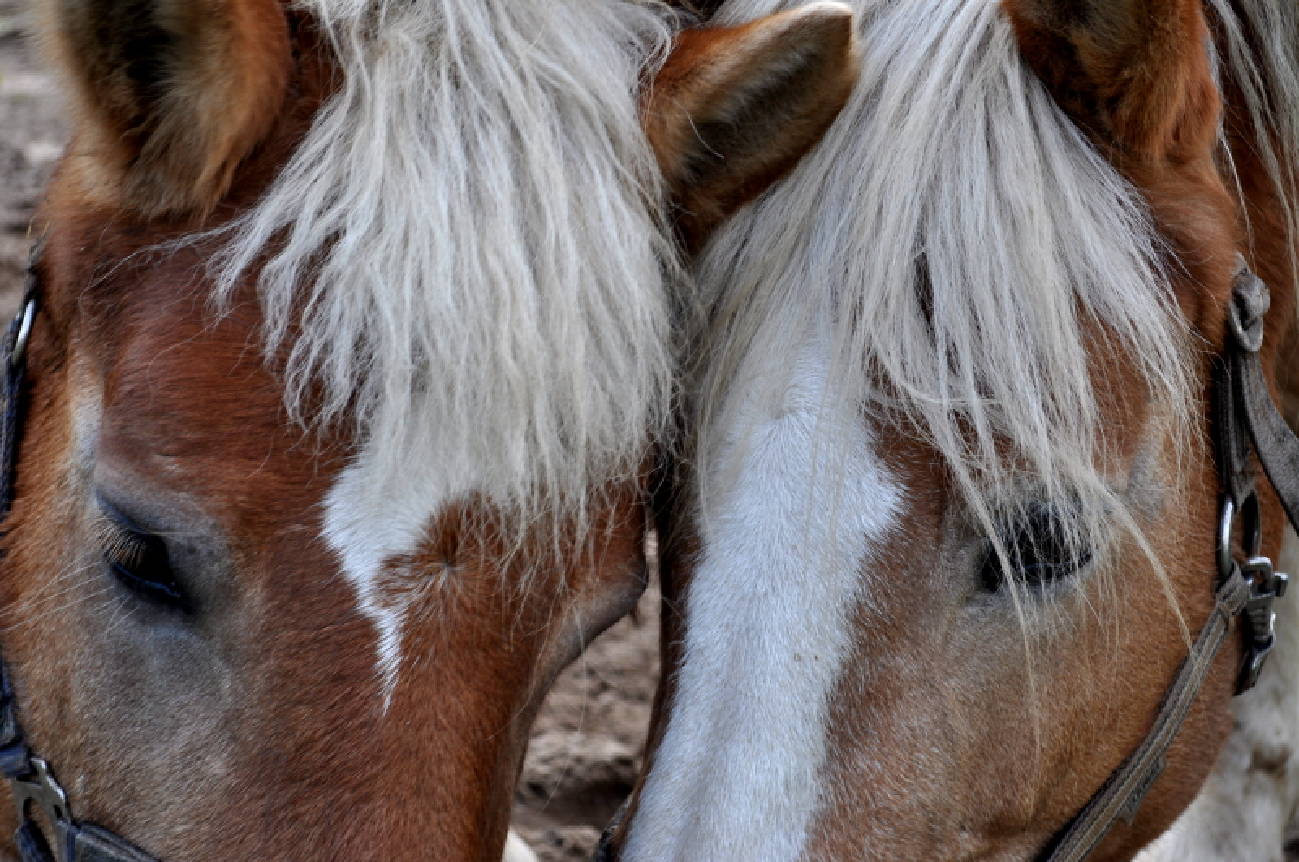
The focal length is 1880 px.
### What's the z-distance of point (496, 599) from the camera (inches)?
27.6 in.

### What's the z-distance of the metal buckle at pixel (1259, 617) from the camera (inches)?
33.1 in.

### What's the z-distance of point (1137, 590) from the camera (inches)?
30.2 in.

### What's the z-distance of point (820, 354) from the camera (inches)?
29.0 in.

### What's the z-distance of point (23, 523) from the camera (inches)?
30.3 in.

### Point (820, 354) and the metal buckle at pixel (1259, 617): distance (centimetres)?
25.7 cm.

